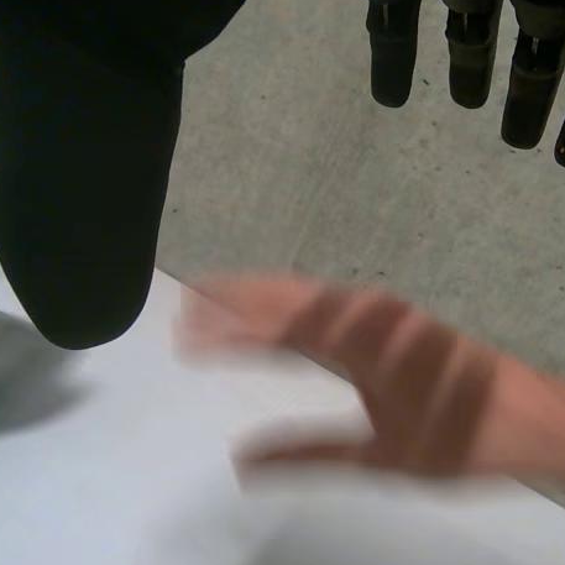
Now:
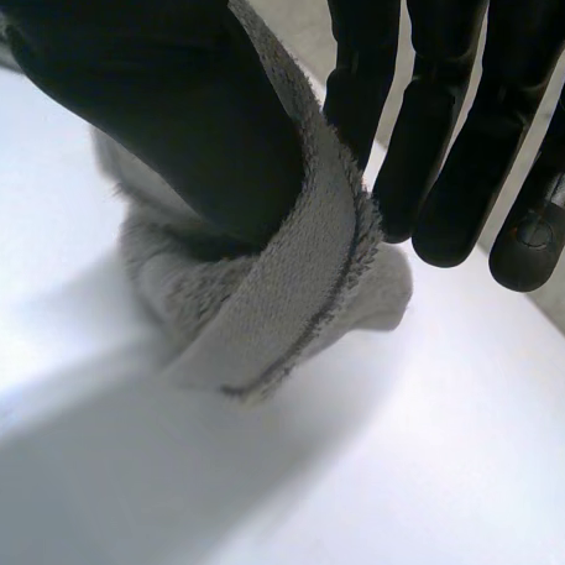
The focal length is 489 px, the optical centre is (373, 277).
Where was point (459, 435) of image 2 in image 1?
out of view
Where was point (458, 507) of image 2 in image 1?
out of view
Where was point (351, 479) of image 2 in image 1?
out of view
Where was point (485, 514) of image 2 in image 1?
out of view
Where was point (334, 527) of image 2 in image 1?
out of view
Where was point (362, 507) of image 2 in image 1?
out of view
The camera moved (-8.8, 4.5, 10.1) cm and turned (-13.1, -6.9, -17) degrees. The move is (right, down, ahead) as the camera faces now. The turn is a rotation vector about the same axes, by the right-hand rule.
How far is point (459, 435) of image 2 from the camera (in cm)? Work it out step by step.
Match in image 1: out of view, so can't triangulate
Estimated depth ≈ 31.8 cm
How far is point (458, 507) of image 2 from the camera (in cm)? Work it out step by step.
Match in image 1: out of view, so can't triangulate
Estimated depth ≈ 27.1 cm
